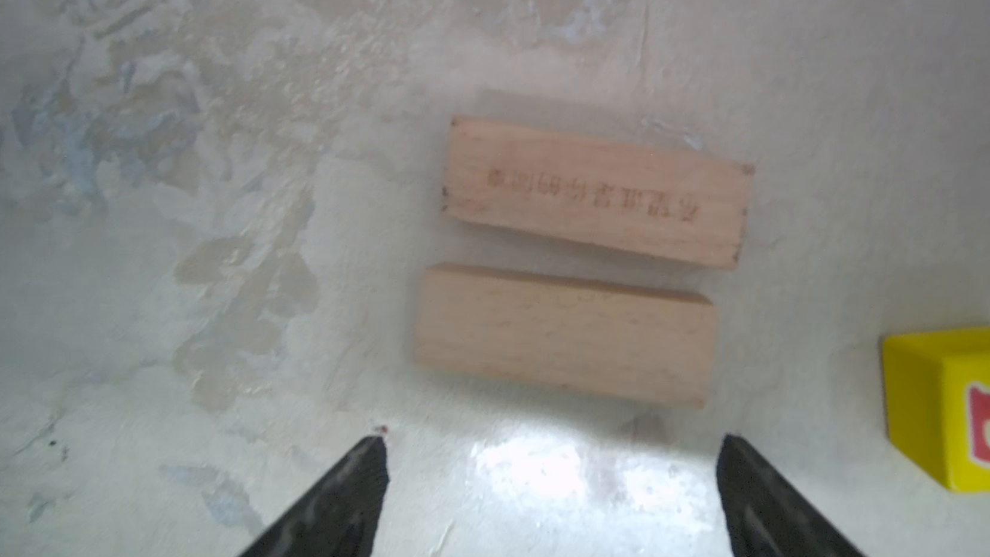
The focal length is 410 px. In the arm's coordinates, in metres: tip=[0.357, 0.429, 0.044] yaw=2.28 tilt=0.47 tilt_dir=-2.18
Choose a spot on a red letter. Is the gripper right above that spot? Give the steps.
Red letter: at (986, 408)
Going straight down, the gripper lands at: (559, 418)
Gap right in the picture ≈ 0.095 m
Gap up in the picture ≈ 0.016 m
Picture right, in the arm's axes = (cos(yaw), sin(yaw)) = (cos(2.28), sin(2.28)) = (-0.651, 0.759)
Picture up, in the arm's axes = (-sin(yaw), cos(yaw)) = (-0.759, -0.651)
Move = gap right * picture right + gap up * picture up = 0.095 * (-0.651, 0.759) + 0.016 * (-0.759, -0.651) = (-0.074, 0.062) m
Goal = tip + move = (0.357, 0.429) + (-0.074, 0.062) = (0.283, 0.491) m
Length of the move = sqrt((-0.074)^2 + 0.062^2) = 0.097 m
Lined up (within 0.02 m)? 0.097 >= 0.02, so no
